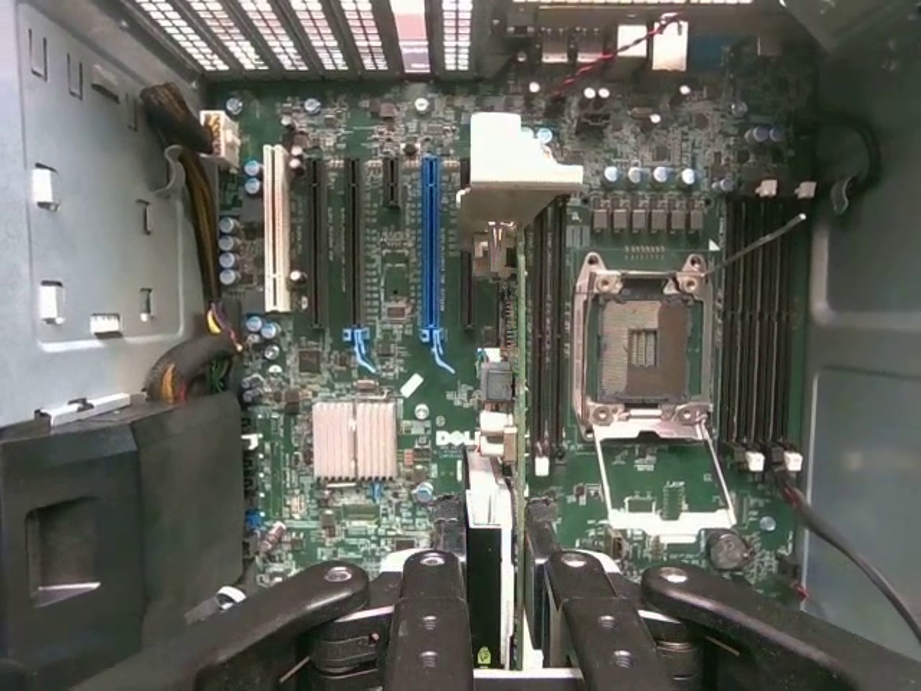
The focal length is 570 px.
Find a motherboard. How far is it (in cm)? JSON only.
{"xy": [641, 363], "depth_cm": 31.0}
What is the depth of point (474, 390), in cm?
31.3
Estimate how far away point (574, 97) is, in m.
0.300
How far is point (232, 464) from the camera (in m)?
0.278
